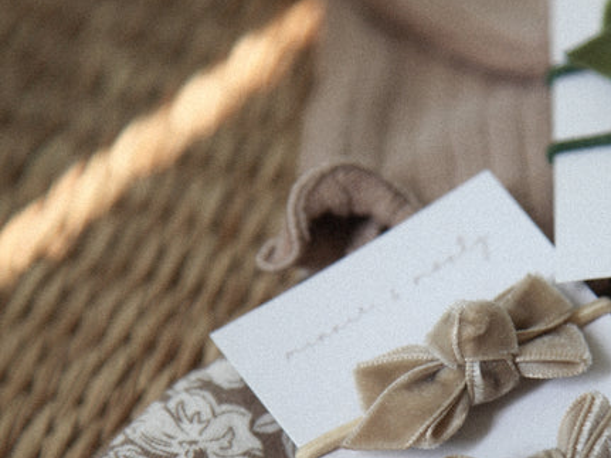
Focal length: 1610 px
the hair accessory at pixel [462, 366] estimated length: 7.7 centimeters
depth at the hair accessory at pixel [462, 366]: 35.8 centimeters
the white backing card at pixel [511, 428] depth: 36.7 centimeters
